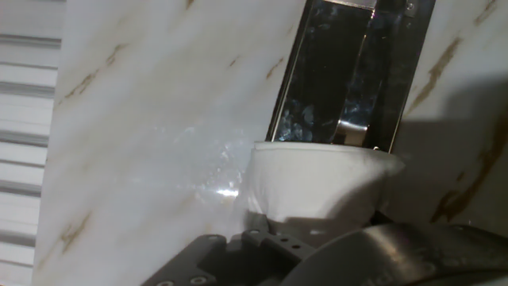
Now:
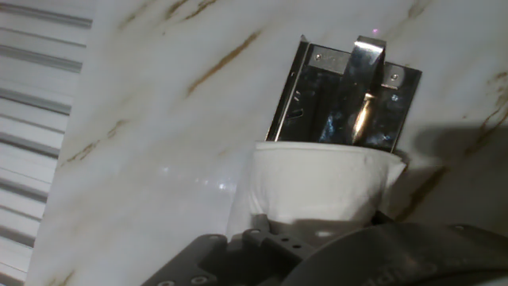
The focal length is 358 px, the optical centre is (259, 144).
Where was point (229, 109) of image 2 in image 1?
[235, 14]
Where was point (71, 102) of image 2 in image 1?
[59, 34]
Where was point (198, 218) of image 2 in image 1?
[220, 132]
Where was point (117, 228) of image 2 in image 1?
[133, 158]
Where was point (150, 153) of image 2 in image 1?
[157, 74]
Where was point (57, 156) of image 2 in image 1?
[53, 95]
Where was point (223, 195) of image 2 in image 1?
[242, 104]
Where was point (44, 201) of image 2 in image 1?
[45, 145]
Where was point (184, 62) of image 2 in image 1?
out of view
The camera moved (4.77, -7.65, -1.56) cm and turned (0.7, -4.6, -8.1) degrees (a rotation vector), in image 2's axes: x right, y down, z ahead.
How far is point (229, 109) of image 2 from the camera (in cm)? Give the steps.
In image 1: (235, 14)
Lens distortion: small
Corrected for the turn = (235, 14) rotated by (-0.7, 4.6, 8.1) degrees = (282, 19)
Parallax in y = 19 - 109 = -90 px
Pixels from centre = 19 - 144 = -125 px
Depth = (focal length * move down - pixels from centre * move ahead) / parallax = (358 * (-7.65) - (-125) * (-1.56)) / (-90) = (-2738.7 - 195) / (-90) = -2933.7 / (-90) = 32.6 cm
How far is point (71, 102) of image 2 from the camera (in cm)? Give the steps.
In image 1: (59, 34)
Lens distortion: small
Corrected for the turn = (59, 34) rotated by (-0.7, 4.6, 8.1) degrees = (112, 19)
Parallax in y = 19 - 102 = -83 px
Pixels from centre = 19 - 144 = -125 px
Depth = (focal length * move down - pixels from centre * move ahead) / parallax = (358 * (-7.65) - (-125) * (-1.56)) / (-83) = (-2738.7 - 195) / (-83) = -2933.7 / (-83) = 35.3 cm
